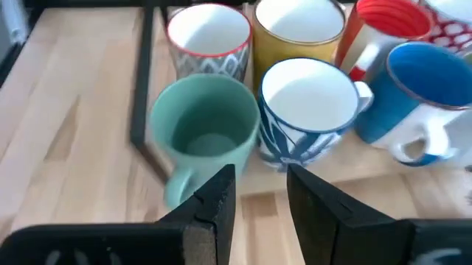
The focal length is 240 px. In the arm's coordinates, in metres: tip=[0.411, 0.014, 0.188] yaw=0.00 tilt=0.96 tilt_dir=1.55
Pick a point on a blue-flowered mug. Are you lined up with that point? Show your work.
Blue-flowered mug: at (308, 124)
Where the gripper would land, going straight down: (245, 247)
Offset right in the picture ≈ 0.044 m
Offset up in the picture ≈ 0.067 m
Picture right, in the arm's axes = (cos(yaw), sin(yaw)) = (cos(0.00), sin(0.00)) = (1.000, 0.000)
Picture up, in the arm's axes = (-sin(yaw), cos(yaw)) = (0.000, 1.000)
Move = offset right × picture right + offset up × picture up = 0.044 × (1.000, 0.000) + 0.067 × (0.000, 1.000) = (0.044, 0.067) m
Target = tip + move = (0.411, 0.014) + (0.044, 0.067) = (0.455, 0.081) m
Length of the move = √(0.044² + 0.067²) = 0.080 m
Lined up (within 0.02 m)? 0.080 ≥ 0.02, so no
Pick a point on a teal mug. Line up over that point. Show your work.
Teal mug: at (205, 117)
Where the gripper would land, going straight down: (245, 247)
Offset right in the picture ≈ -0.045 m
Offset up in the picture ≈ 0.110 m
Picture right, in the arm's axes = (cos(yaw), sin(yaw)) = (cos(0.00), sin(0.00)) = (1.000, 0.000)
Picture up, in the arm's axes = (-sin(yaw), cos(yaw)) = (0.000, 1.000)
Move = offset right × picture right + offset up × picture up = -0.045 × (1.000, 0.000) + 0.110 × (0.000, 1.000) = (-0.045, 0.110) m
Target = tip + move = (0.411, 0.014) + (-0.045, 0.110) = (0.366, 0.124) m
Length of the move = √((-0.045)² + 0.110²) = 0.119 m
Already lined up (within 0.02 m)? 0.119 ≥ 0.02, so no
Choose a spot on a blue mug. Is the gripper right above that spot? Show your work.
Blue mug: at (420, 84)
Where the gripper would land, going straight down: (245, 247)
Offset right in the picture ≈ 0.189 m
Offset up in the picture ≈ 0.147 m
Picture right, in the arm's axes = (cos(yaw), sin(yaw)) = (cos(0.00), sin(0.00)) = (1.000, 0.000)
Picture up, in the arm's axes = (-sin(yaw), cos(yaw)) = (0.000, 1.000)
Move = offset right × picture right + offset up × picture up = 0.189 × (1.000, 0.000) + 0.147 × (0.000, 1.000) = (0.189, 0.147) m
Target = tip + move = (0.411, 0.014) + (0.189, 0.147) = (0.600, 0.161) m
Length of the move = √(0.189² + 0.147²) = 0.239 m
Lined up (within 0.02 m)? 0.239 ≥ 0.02, so no
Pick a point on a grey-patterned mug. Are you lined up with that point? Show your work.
Grey-patterned mug: at (209, 28)
Where the gripper would land, going straight down: (245, 247)
Offset right in the picture ≈ -0.044 m
Offset up in the picture ≈ 0.197 m
Picture right, in the arm's axes = (cos(yaw), sin(yaw)) = (cos(0.00), sin(0.00)) = (1.000, 0.000)
Picture up, in the arm's axes = (-sin(yaw), cos(yaw)) = (0.000, 1.000)
Move = offset right × picture right + offset up × picture up = -0.044 × (1.000, 0.000) + 0.197 × (0.000, 1.000) = (-0.044, 0.197) m
Target = tip + move = (0.411, 0.014) + (-0.044, 0.197) = (0.367, 0.211) m
Length of the move = √((-0.044)² + 0.197²) = 0.202 m
Lined up (within 0.02 m)? 0.202 ≥ 0.02, so no
